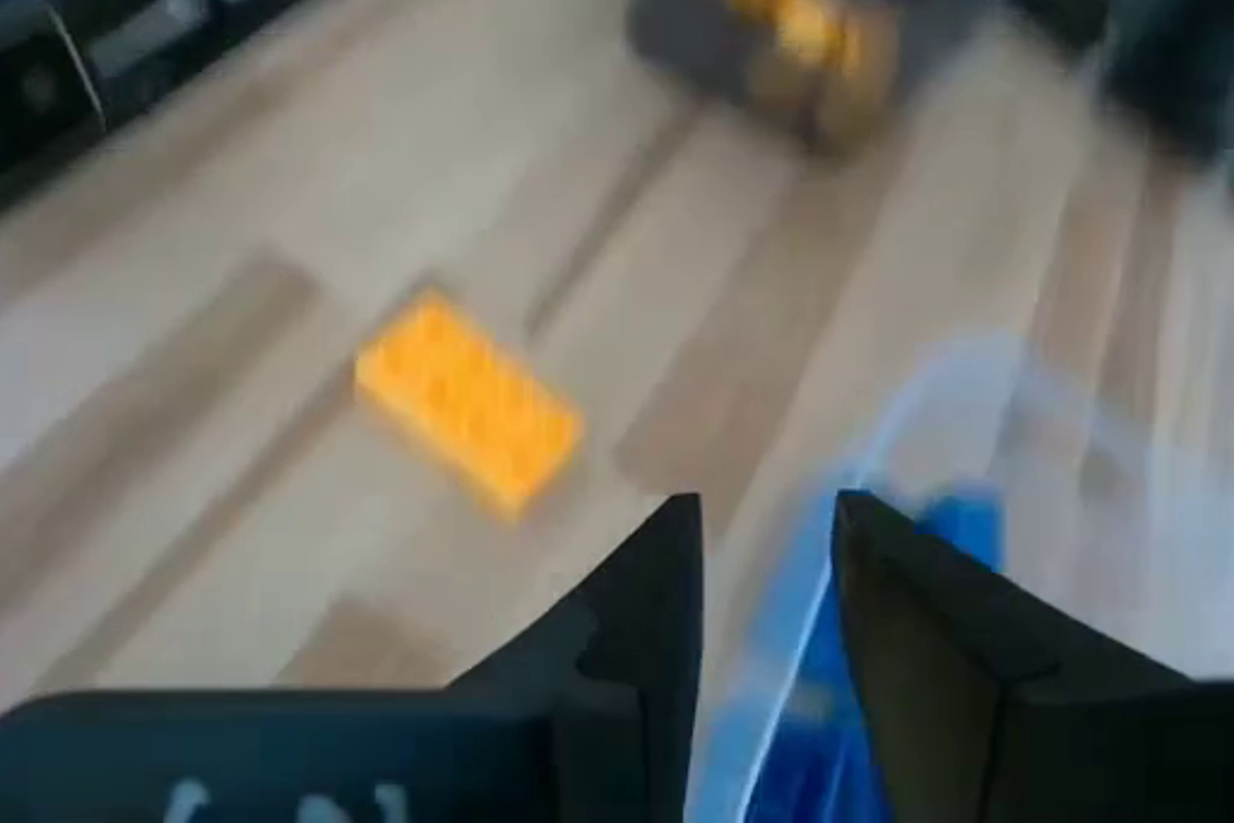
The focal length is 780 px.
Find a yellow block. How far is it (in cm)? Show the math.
Pixel: (438, 376)
Edge pixels: (386, 330), (554, 474)
Size in the image = √((554 − 386)² + (474 − 330)²) = 221 px
True size ≈ 6.4 cm
Depth = focal length × true size / size in the image = 780 × 6.4 / 221 = 22.6 cm
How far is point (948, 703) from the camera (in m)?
0.067
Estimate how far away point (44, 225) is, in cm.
22.0
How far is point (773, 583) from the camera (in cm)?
26.1
